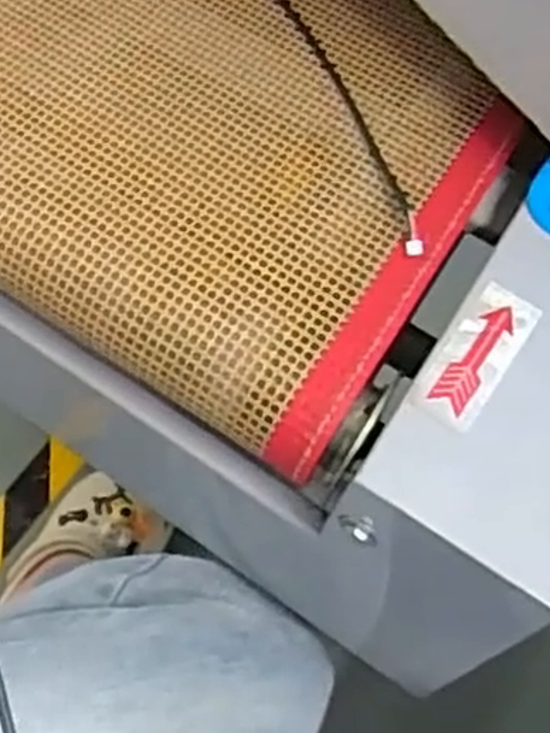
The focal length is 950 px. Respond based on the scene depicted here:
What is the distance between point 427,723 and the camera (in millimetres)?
896

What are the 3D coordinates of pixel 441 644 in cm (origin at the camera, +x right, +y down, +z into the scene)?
(7.2, 12.0, 44.9)

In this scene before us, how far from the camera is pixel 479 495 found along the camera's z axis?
14.90 inches

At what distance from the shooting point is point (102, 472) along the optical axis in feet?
3.086

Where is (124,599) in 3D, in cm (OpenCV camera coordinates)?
(-8.2, 12.3, 52.5)

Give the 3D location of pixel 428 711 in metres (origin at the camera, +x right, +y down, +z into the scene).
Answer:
(0.131, 0.297, 0.897)

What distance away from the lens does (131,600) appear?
525mm

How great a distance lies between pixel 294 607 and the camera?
1.759ft

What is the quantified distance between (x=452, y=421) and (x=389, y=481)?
3.9cm

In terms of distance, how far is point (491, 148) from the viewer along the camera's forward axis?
1.535 feet

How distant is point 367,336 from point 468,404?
0.164 feet

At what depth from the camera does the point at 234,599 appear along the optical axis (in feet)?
1.772

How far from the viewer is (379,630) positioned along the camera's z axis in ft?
1.603

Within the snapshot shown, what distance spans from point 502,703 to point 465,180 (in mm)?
584

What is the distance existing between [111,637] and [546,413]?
24.2cm

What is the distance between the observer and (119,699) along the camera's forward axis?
18.30 inches
